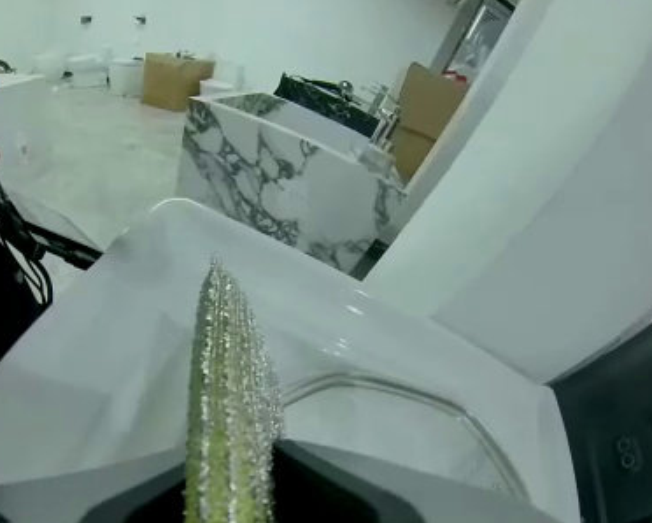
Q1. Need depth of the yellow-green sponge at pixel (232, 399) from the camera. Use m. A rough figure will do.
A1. The camera is 0.07 metres from the yellow-green sponge at pixel (232, 399).

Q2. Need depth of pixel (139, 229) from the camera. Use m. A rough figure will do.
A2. The camera is 0.17 metres from pixel (139, 229).

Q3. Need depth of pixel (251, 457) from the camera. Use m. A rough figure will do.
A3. The camera is 0.06 metres from pixel (251, 457).

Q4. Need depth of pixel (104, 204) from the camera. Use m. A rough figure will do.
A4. The camera is 1.35 metres from pixel (104, 204).

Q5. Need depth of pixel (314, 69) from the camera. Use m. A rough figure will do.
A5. The camera is 3.10 metres from pixel (314, 69).

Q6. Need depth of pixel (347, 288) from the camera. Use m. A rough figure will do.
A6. The camera is 0.22 metres from pixel (347, 288).

